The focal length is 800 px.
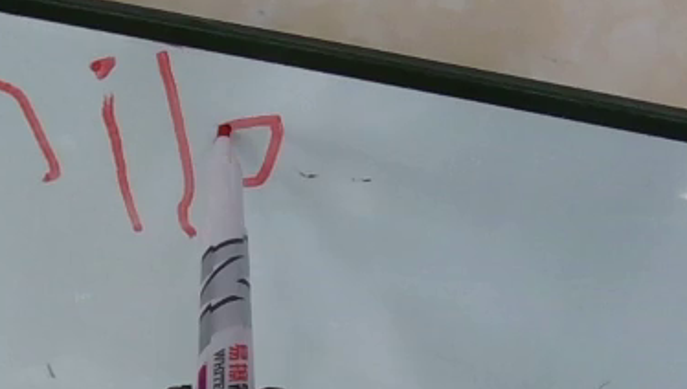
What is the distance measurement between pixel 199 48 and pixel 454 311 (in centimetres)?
9.6

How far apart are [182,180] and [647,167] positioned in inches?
4.28

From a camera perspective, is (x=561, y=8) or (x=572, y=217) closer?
(x=572, y=217)

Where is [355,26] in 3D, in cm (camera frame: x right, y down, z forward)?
(0.4, -7.2, 35.9)

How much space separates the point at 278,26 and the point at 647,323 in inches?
8.21

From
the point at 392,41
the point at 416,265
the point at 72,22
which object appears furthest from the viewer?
the point at 392,41

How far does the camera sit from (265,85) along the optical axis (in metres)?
0.18

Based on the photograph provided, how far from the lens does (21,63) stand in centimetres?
18.5

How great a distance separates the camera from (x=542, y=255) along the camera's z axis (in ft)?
0.67

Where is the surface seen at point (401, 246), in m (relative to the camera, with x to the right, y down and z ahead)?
(0.014, 0.014, 0.206)

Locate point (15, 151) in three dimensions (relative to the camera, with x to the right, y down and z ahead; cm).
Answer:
(-8.5, -1.1, 19.9)

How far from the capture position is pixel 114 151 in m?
0.20

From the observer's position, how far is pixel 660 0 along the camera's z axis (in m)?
0.37

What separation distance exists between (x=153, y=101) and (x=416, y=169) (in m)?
0.06

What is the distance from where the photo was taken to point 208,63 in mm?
182

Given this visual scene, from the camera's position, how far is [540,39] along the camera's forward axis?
366 mm

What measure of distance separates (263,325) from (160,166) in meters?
0.06

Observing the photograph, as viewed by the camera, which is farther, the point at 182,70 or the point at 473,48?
the point at 473,48

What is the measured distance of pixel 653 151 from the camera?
7.27 inches

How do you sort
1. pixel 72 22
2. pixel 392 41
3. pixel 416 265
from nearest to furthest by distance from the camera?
1. pixel 72 22
2. pixel 416 265
3. pixel 392 41

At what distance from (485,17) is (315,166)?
0.20 m

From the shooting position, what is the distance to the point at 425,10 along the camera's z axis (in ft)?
1.19
